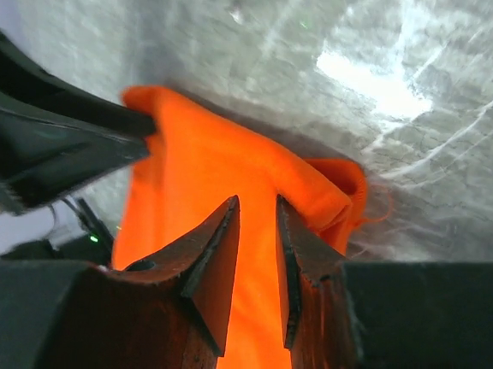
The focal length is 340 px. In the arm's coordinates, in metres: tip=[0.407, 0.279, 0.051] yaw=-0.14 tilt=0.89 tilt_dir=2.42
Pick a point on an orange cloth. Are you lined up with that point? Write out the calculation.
Orange cloth: at (205, 160)
Going straight down, the gripper lands at: (274, 195)
Error right in the image ≈ -0.054 m
Error up in the image ≈ 0.002 m
Image right, in the arm's axes = (cos(yaw), sin(yaw)) = (cos(-0.14), sin(-0.14)) = (0.990, -0.140)
Image up, in the arm's axes = (-sin(yaw), cos(yaw)) = (0.140, 0.990)
Move = error right × image right + error up × image up = -0.054 × (0.990, -0.140) + 0.002 × (0.140, 0.990) = (-0.053, 0.010) m
New position = tip + move = (0.407, 0.279) + (-0.053, 0.010) = (0.354, 0.289) m
Distance to move = √((-0.053)² + 0.010²) = 0.054 m
Lined up (within 0.02 m)? 0.054 ≥ 0.02, so no
